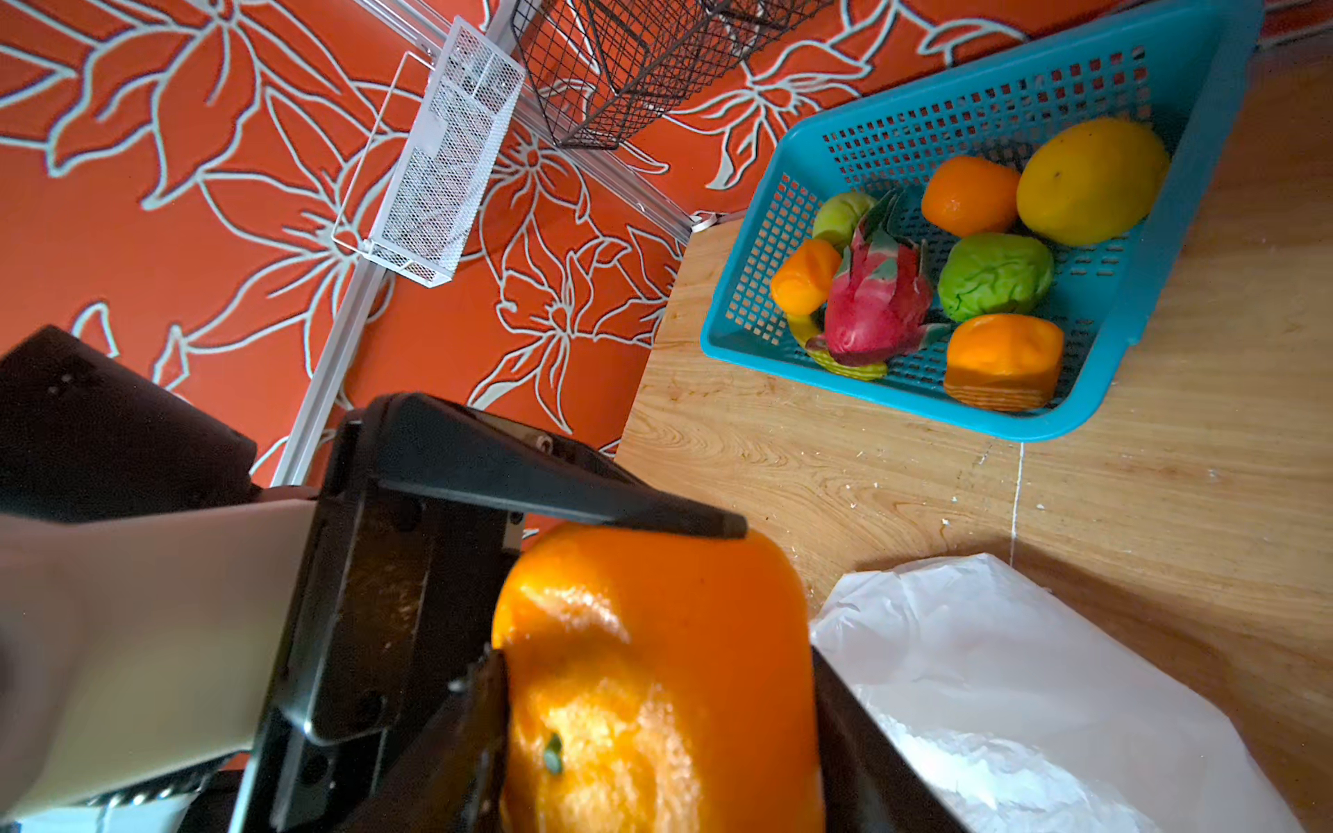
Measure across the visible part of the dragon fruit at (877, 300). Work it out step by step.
True size ≈ 12.9 cm
Endpoints: (858, 225), (891, 356)
Size in pixels = √((891 - 858)² + (356 - 225)²) = 135 px
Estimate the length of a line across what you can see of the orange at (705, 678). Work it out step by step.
True size ≈ 5.2 cm
Endpoints: (509, 678), (812, 678)
Size in pixels = 812 - 509 = 303 px
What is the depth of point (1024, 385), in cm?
31.4
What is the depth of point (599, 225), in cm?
78.7
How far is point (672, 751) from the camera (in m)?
0.066
